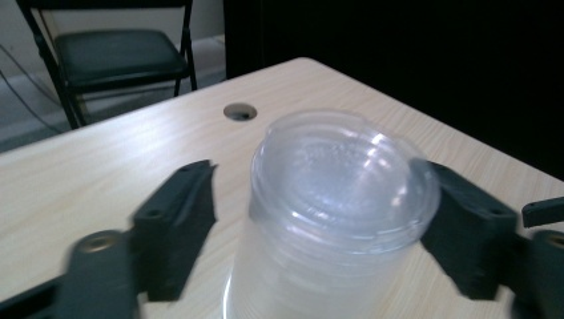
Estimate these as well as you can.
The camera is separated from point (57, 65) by 92.1 centimeters.
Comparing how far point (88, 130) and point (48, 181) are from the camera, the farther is point (88, 130).
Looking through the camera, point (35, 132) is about 125.6 centimeters away.
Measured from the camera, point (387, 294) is 24.8 centimeters away.
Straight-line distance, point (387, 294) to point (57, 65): 113.6 centimeters.
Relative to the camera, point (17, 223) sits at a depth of 25.2 centimeters.
